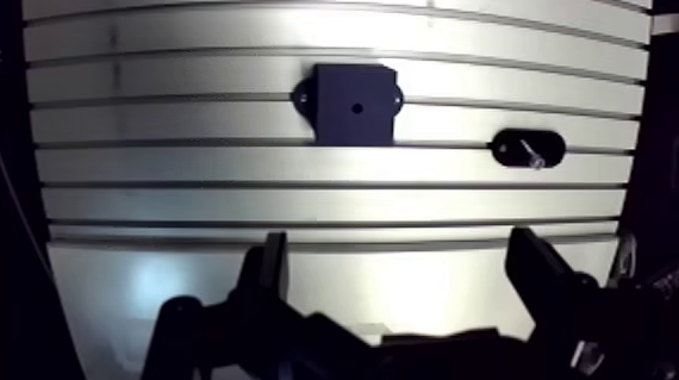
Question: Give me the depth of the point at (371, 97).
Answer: 42.1 cm

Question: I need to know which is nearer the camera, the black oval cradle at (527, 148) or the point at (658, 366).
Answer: the point at (658, 366)

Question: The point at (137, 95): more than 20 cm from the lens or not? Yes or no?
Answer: yes

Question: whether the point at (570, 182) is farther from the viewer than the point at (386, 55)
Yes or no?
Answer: yes

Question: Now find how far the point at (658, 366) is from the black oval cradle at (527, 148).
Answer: 44.5 cm

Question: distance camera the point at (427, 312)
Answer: 58.8 cm

